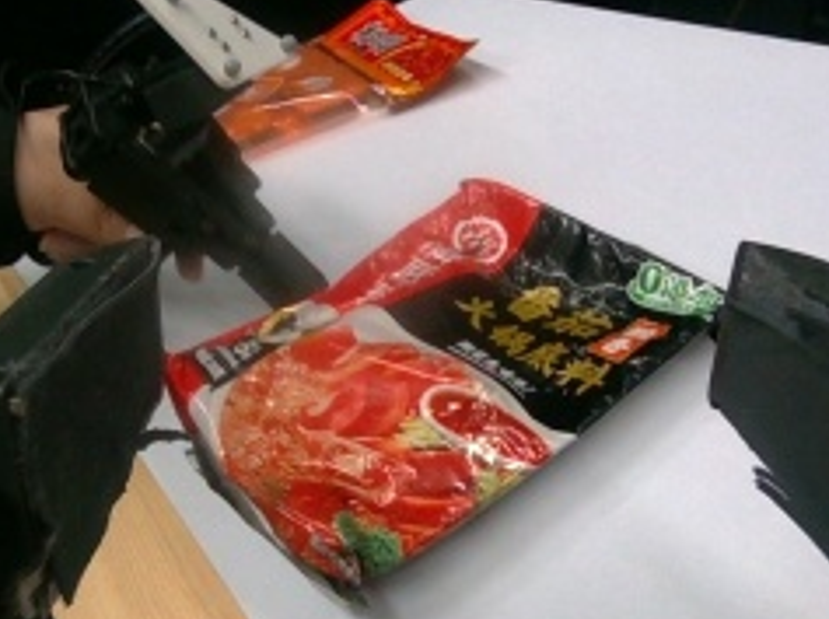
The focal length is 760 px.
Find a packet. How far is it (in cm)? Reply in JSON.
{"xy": [376, 407], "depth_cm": 28.7}
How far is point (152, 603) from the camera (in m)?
0.29
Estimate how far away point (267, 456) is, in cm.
28.2
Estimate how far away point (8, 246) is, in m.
0.37
